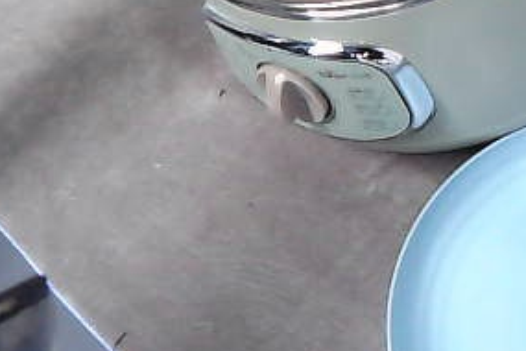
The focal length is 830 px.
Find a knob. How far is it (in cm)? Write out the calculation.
Pixel: (294, 98)
Opposite edges: (257, 76), (329, 117)
Size in pixels = √((329 - 257)² + (117 - 76)²) = 83 px
True size ≈ 4.0 cm
Distance from the camera = focal length × true size / size in pixels = 830 × 4.0 / 83 = 40.0 cm
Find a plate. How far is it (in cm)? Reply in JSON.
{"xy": [525, 259], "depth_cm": 40.0}
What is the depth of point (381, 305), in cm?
41.8
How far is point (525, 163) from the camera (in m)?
0.413
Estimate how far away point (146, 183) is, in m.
0.508
